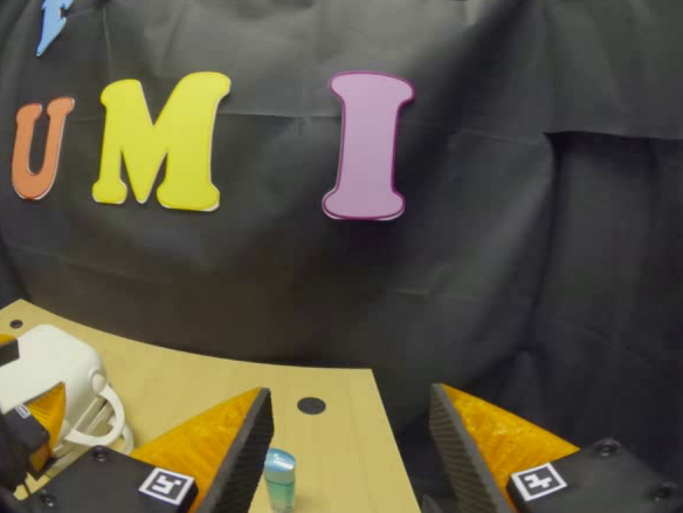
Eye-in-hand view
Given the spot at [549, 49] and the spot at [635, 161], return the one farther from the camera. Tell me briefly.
The farther one is the spot at [549, 49].
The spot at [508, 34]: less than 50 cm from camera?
No
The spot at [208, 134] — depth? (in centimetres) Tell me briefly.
69.4 cm, roughly.
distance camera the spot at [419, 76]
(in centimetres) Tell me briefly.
The camera is 67.3 cm from the spot at [419, 76].
